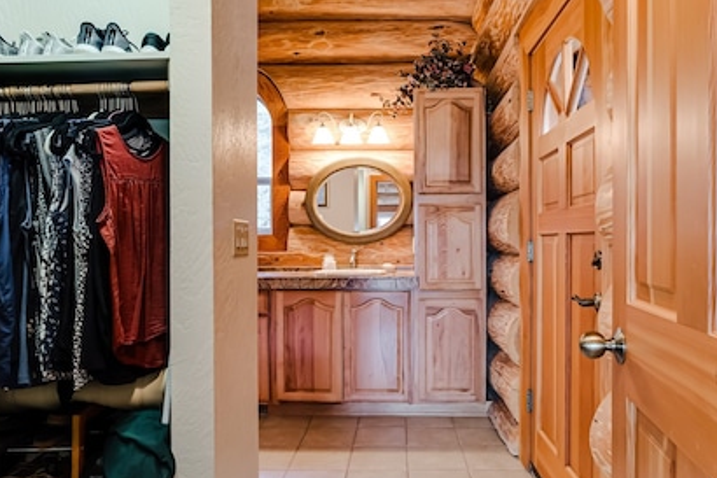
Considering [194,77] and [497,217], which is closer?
[194,77]

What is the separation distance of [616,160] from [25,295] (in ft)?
5.02

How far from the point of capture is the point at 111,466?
1450 mm

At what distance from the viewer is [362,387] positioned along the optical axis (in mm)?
3230

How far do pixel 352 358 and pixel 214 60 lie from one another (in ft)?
7.28

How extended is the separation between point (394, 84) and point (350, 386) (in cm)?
219

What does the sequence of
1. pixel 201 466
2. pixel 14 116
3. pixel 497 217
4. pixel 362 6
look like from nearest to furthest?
pixel 201 466 → pixel 14 116 → pixel 497 217 → pixel 362 6

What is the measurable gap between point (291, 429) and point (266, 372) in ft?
1.30

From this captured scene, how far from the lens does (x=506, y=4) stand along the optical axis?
265 centimetres

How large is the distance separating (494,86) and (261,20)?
179cm

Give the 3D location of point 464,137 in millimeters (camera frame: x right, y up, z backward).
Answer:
(668, 630, -3152)

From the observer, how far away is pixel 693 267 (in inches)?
25.4

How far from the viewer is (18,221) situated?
1.45 meters

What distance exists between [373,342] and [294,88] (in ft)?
6.52

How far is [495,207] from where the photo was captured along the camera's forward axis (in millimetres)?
3127

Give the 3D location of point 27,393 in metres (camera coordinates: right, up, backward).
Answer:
(-1.02, -0.48, -1.60)

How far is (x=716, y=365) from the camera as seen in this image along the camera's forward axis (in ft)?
1.91

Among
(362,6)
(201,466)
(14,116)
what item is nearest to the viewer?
(201,466)

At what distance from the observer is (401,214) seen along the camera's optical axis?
12.4 ft

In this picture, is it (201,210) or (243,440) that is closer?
(201,210)

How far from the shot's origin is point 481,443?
9.16 feet

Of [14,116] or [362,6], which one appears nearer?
[14,116]

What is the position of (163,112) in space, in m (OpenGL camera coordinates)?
(-0.67, 0.43, -1.79)
